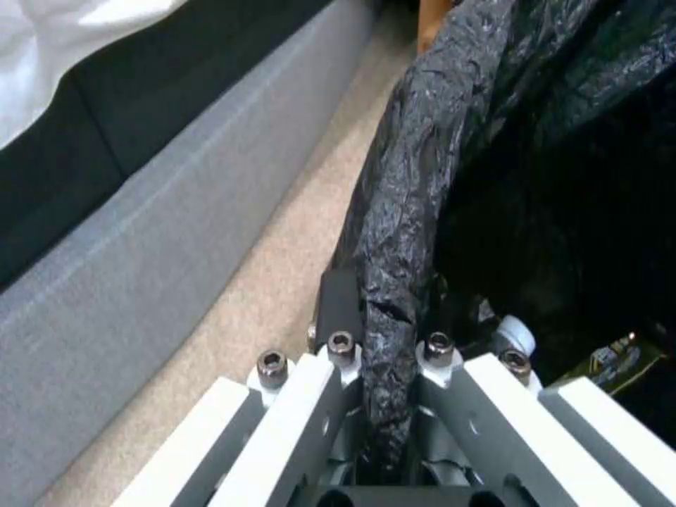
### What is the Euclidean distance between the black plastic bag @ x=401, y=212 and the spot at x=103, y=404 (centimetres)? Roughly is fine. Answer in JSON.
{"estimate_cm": 46}

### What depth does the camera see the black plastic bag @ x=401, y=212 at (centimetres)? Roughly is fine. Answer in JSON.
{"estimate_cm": 11}

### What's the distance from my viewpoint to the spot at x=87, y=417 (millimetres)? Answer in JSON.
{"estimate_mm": 408}

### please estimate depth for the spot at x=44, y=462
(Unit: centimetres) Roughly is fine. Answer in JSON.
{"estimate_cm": 38}

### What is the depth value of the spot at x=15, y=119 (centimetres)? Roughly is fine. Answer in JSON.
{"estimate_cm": 26}

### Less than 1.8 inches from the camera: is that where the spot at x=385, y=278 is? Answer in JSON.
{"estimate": false}

